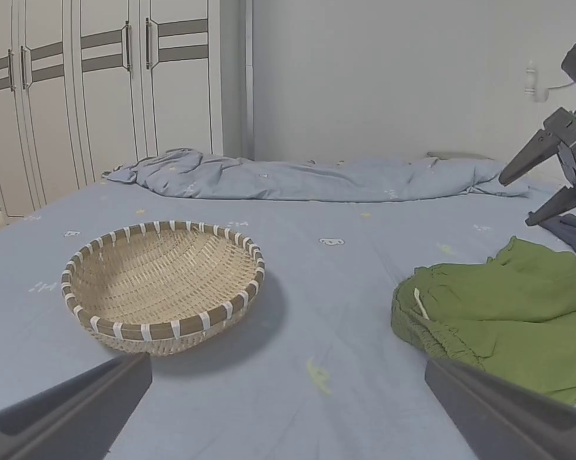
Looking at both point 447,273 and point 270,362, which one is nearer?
point 270,362

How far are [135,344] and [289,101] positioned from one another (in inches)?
69.34

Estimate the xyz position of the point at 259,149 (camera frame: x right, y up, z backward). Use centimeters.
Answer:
(-18.0, 51.3, -189.3)

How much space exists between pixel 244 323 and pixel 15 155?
6.358ft

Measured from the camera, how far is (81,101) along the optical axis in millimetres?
1292

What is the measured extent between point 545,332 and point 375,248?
1.136 feet

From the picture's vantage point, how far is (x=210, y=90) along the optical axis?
1.284 m

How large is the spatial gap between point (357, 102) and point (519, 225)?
1.331 m

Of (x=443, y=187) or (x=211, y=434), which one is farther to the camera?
(x=443, y=187)

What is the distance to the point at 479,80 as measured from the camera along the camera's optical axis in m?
1.675

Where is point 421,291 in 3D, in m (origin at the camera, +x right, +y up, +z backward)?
(0.184, -0.086, -0.400)

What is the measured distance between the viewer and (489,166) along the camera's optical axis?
1.016m

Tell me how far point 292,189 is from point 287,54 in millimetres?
1200

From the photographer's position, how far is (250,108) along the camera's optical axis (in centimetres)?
178.1

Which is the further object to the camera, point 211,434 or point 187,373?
point 187,373

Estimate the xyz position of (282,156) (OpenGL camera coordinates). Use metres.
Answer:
(-0.037, 0.465, -1.906)

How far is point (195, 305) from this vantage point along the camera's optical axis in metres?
0.424

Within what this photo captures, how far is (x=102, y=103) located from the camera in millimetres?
1299

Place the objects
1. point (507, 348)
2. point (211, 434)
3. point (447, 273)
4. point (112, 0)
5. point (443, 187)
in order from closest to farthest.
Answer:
1. point (211, 434)
2. point (507, 348)
3. point (447, 273)
4. point (443, 187)
5. point (112, 0)

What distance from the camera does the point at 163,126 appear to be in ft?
4.431

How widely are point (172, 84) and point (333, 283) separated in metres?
1.247

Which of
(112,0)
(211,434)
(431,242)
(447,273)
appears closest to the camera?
(211,434)

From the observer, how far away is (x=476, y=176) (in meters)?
0.997
